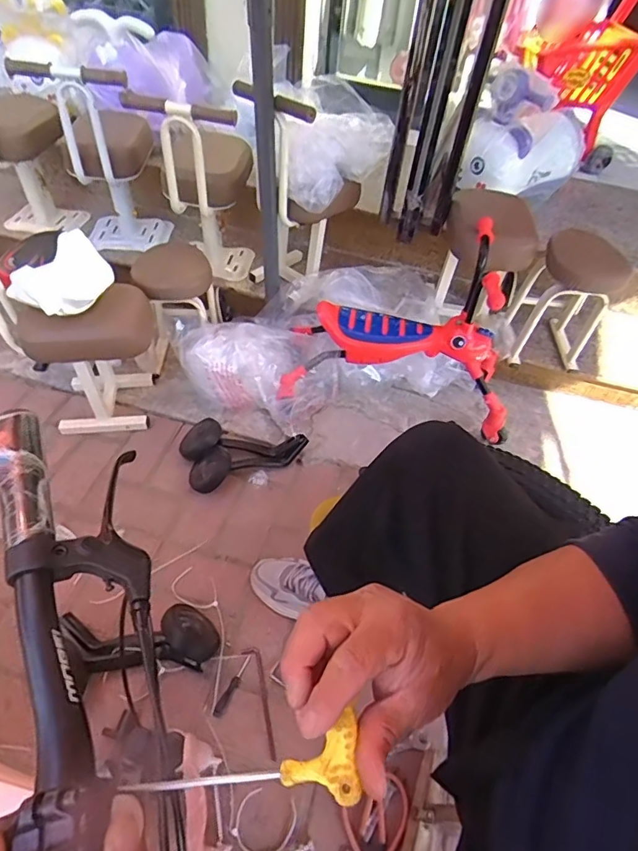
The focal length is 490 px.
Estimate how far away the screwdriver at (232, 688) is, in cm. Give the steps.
Edge pixels: (250, 652), (215, 717)
True span parallel to the image plane ≈ 12.4 cm
Apparent span = √((250 - 215)² + (717 - 652)²) = 74 px
Depth = focal length · true span / apparent span = 490 · 12.4 / 74 = 82.1 cm
